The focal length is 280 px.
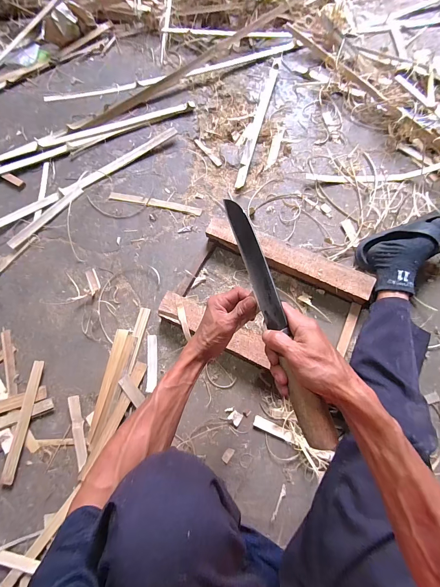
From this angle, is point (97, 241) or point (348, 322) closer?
point (348, 322)

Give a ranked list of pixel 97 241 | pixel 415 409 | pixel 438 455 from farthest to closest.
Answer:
pixel 97 241, pixel 438 455, pixel 415 409

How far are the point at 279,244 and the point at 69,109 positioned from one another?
2.633 feet

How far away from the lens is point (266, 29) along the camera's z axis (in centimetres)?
91.0

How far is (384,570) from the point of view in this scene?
1.098 feet

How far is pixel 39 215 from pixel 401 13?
1.305 m

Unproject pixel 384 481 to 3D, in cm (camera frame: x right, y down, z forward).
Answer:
(15.0, 17.2, 25.5)

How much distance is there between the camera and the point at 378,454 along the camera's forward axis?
0.256 metres

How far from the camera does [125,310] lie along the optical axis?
25.41 inches

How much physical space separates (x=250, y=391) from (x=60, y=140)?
86.5cm

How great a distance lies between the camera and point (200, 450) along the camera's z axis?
545 mm

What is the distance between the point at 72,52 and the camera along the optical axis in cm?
92.7

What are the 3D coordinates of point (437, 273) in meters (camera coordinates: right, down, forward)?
(0.499, -0.046, 0.642)

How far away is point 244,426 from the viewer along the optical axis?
55.7 cm

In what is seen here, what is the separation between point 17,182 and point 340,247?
0.873m

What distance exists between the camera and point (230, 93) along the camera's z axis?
0.857 m

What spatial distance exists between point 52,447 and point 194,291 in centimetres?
42.6

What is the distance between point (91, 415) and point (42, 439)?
10.3 cm

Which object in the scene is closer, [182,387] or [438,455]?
[182,387]

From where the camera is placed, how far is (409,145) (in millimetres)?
734

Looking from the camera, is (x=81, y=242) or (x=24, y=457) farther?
(x=81, y=242)

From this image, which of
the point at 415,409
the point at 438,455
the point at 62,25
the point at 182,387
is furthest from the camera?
the point at 62,25

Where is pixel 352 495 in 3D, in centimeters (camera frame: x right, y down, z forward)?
(18.8, 28.6, 39.6)
